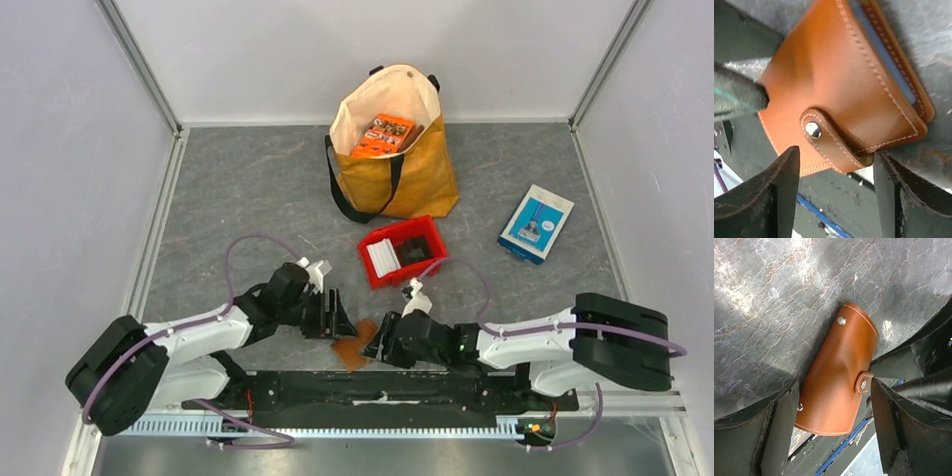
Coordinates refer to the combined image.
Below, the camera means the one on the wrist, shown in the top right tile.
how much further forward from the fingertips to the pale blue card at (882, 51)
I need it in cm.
1.2 centimetres.
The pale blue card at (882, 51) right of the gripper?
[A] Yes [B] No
[A]
